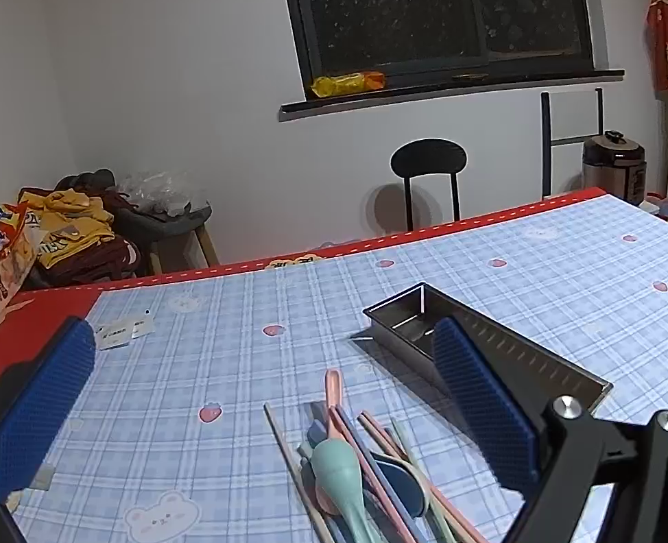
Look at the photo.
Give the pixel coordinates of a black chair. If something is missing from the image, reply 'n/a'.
429,158
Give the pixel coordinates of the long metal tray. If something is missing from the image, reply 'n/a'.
527,352
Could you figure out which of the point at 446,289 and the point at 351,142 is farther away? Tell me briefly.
The point at 351,142 is further away.
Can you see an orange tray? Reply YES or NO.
NO
